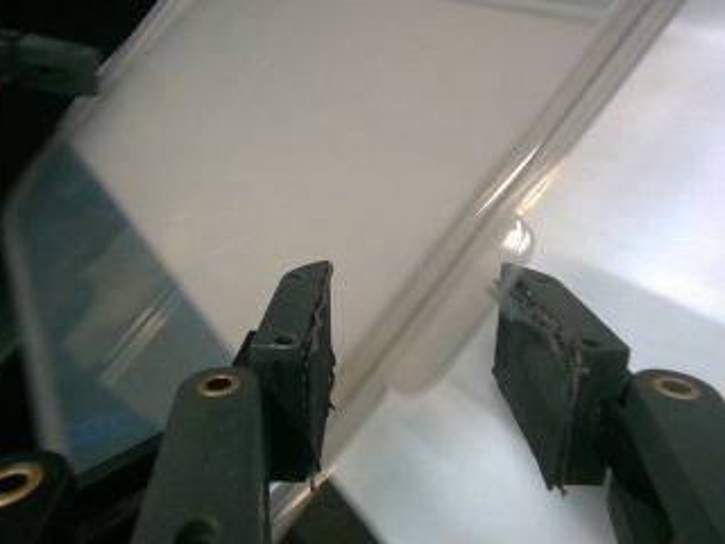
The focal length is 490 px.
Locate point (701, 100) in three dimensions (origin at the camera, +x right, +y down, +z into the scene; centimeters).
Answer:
(8.5, -4.3, 12.1)

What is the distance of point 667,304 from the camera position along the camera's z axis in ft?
0.340

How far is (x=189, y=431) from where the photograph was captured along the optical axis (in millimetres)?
61

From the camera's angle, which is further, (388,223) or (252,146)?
(252,146)

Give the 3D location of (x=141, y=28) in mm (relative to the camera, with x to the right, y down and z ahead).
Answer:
(-160, -177, 357)

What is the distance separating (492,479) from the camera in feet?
0.345

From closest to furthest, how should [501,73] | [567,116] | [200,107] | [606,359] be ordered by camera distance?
[606,359] < [567,116] < [501,73] < [200,107]

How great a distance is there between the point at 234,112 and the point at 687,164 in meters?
0.188

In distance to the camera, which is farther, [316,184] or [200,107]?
[200,107]

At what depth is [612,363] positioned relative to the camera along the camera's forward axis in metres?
0.066

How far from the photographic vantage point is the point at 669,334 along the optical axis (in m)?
0.101

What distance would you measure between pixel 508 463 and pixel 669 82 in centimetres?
10.6

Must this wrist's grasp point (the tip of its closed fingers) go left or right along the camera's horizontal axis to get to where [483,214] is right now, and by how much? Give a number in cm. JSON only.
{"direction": "right", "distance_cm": 2.3}

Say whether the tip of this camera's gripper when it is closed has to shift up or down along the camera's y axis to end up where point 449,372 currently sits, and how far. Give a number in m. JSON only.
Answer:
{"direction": "down", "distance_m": 0.018}

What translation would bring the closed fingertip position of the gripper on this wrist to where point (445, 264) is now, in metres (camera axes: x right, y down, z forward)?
(0.012, -0.009, 0.023)

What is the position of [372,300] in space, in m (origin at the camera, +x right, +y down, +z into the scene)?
(0.003, 0.008, 0.141)

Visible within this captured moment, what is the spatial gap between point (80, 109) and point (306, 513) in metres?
0.335

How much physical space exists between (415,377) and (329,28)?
0.573 ft

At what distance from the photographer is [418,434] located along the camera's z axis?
11.7 centimetres

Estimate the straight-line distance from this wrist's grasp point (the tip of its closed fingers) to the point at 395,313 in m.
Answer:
0.024

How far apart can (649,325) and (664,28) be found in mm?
89

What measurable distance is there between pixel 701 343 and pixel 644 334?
0.010 m

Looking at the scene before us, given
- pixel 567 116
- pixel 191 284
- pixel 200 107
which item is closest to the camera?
pixel 567 116

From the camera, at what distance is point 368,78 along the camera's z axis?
0.194 metres

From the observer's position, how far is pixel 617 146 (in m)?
0.127

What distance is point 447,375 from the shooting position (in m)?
0.120
